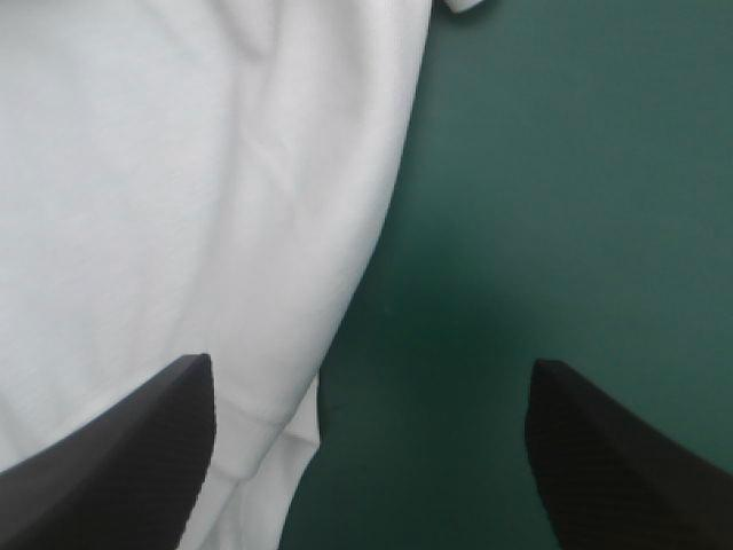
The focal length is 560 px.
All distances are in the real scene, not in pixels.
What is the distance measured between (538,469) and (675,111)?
0.14m

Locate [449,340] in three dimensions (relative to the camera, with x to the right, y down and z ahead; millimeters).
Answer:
(30, 33, 202)

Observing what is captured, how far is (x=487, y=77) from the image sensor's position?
0.20m

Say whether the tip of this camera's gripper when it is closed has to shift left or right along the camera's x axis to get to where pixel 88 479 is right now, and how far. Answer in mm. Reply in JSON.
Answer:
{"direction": "left", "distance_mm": 37}

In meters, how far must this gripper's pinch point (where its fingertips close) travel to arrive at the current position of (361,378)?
0.08

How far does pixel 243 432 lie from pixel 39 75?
152 millimetres

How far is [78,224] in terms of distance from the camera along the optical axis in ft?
0.69

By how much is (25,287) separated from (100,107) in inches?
2.78

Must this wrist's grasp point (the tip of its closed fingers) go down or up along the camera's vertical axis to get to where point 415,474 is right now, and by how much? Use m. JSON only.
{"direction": "down", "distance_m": 0.048}

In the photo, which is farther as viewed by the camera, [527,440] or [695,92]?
[695,92]

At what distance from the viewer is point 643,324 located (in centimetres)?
19.7

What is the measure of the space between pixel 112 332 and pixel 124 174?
5.8 cm

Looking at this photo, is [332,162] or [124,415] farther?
[332,162]

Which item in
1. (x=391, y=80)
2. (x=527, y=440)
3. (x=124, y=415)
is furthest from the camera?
(x=391, y=80)

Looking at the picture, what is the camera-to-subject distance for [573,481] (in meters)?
0.10

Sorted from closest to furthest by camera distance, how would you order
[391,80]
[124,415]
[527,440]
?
[124,415], [527,440], [391,80]

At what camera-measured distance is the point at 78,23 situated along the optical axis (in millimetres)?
212

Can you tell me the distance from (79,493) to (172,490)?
3.2 cm

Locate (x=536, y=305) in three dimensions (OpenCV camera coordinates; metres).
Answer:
(0.060, 0.020, 0.200)

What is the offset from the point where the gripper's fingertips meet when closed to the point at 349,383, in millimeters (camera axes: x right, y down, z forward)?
(-7, 17, 82)

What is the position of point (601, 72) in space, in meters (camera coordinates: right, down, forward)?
(0.083, -0.061, 0.200)

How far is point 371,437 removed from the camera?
0.20 metres

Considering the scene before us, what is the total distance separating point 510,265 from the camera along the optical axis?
20.0 cm

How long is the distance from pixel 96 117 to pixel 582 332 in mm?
192

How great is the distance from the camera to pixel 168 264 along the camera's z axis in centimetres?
20.7

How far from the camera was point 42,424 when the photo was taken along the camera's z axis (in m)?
0.20

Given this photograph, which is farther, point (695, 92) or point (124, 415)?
point (695, 92)
